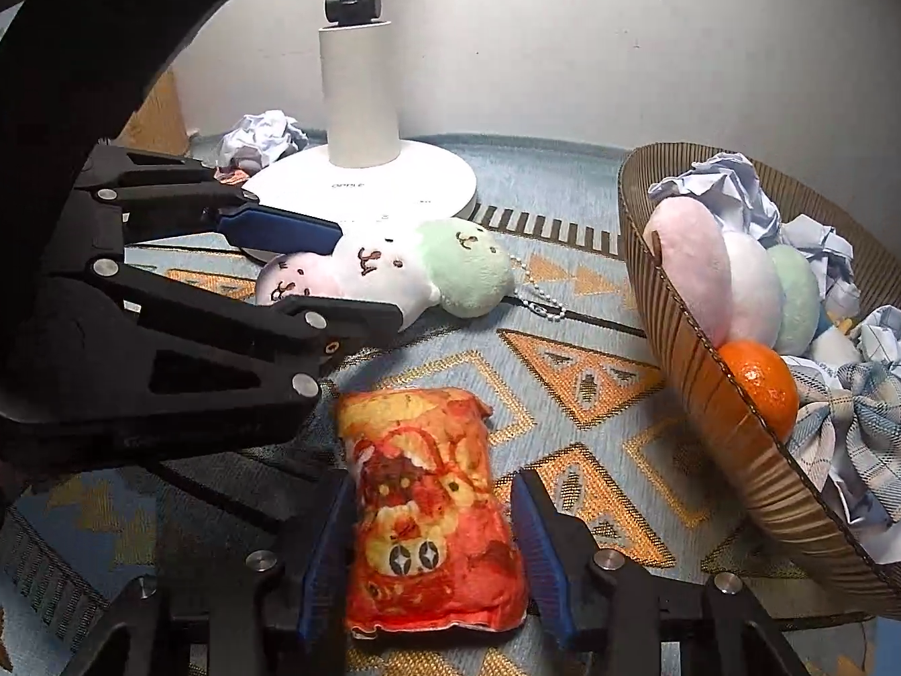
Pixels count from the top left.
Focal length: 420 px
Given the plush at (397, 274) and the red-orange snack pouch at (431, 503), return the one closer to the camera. The closer one is the red-orange snack pouch.
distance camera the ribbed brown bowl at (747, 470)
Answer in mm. 79 mm, roughly.
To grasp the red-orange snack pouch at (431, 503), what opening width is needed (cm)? The red-orange snack pouch at (431, 503): about 4.2 cm.
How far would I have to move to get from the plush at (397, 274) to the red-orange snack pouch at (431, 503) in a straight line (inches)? approx 3.7 in
